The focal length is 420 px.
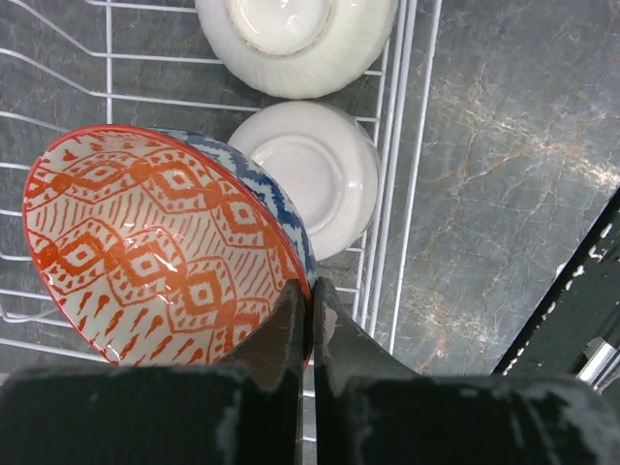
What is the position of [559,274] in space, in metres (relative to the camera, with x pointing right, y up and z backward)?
(0.184, -0.031, -0.305)

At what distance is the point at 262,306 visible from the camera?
0.607 ft

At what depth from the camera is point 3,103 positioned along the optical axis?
33.7 centimetres

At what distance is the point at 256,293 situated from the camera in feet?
0.611

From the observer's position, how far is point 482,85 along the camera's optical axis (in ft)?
0.938

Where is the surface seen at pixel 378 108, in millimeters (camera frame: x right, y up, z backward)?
(47, 84, -285)

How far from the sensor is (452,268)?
31.4cm

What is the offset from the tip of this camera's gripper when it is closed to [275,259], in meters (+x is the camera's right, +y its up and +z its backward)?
(-0.014, 0.008, -0.023)

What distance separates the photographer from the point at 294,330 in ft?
0.316

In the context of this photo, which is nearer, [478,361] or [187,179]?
[187,179]

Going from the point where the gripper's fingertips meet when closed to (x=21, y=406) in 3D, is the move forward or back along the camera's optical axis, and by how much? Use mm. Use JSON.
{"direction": "back", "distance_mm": 117}

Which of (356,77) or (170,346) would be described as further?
(356,77)

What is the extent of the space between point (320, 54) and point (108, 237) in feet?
0.452

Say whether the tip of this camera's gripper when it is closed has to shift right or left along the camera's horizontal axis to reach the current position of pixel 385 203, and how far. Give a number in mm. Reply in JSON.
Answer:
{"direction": "right", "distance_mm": 55}

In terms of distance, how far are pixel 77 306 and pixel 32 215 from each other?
0.044 m

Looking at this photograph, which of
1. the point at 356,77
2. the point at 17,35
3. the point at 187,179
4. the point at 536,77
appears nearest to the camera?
the point at 187,179

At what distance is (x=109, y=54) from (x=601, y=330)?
0.422 m

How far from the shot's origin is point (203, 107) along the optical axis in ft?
1.035

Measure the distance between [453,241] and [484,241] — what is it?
2.2cm

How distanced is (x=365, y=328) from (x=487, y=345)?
95 millimetres

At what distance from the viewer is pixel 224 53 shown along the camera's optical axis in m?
0.238

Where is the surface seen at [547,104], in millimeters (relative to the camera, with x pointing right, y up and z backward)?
(163, 88, -283)

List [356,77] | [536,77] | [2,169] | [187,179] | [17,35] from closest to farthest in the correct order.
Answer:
[187,179]
[356,77]
[536,77]
[17,35]
[2,169]

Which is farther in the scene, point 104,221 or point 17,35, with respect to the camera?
point 17,35

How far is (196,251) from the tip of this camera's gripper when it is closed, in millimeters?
69

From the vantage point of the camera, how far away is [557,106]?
28.2cm

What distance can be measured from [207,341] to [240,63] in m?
0.150
